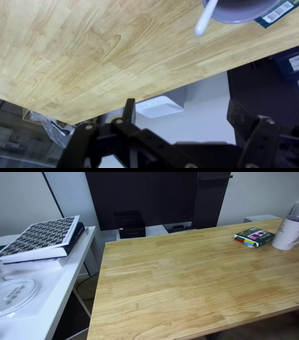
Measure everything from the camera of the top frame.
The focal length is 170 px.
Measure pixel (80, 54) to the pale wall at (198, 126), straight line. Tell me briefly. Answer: I get 33.9 inches.
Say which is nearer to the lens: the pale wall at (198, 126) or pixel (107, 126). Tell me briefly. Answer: Pixel (107, 126), by the look of it.
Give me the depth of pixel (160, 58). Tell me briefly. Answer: Its depth is about 18.6 inches.
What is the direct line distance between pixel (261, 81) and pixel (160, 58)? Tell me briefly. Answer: It's about 28.7 inches.
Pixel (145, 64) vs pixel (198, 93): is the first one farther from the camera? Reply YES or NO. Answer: NO
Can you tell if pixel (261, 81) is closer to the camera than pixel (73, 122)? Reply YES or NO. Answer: YES
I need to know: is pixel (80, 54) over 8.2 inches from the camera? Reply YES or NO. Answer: YES
